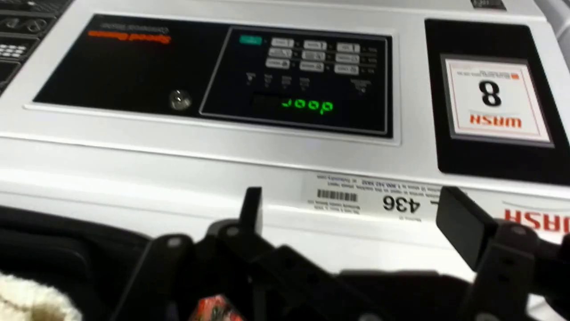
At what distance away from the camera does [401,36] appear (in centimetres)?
33.4

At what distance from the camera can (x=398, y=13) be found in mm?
355

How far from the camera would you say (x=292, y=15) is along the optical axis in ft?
1.160

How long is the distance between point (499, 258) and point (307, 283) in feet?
0.183

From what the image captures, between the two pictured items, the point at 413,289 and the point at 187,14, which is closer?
the point at 413,289

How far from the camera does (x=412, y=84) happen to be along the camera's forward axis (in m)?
0.297

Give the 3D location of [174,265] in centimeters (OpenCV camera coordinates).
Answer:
(-3.3, 3.1, 9.7)

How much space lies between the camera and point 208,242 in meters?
0.116

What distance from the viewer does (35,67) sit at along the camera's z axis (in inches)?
12.57

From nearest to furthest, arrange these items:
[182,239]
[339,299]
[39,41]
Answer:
1. [339,299]
2. [182,239]
3. [39,41]

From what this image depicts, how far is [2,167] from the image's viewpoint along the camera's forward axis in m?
0.267

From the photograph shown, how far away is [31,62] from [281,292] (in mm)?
370

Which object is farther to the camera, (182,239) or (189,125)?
(189,125)

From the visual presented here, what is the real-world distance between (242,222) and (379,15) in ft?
1.034

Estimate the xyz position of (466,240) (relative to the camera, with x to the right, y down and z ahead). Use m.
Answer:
(0.074, 0.033, 0.134)

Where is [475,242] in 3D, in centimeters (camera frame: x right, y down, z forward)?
(7.4, 3.2, 12.9)

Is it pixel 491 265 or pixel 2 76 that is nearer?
pixel 491 265

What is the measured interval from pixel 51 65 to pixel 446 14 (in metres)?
0.410

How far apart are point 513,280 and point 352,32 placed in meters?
0.302

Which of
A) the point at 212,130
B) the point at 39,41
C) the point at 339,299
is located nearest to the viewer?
the point at 339,299

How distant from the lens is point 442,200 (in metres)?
0.155

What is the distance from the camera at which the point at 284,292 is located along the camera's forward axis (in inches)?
3.33

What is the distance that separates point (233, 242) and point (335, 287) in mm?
42
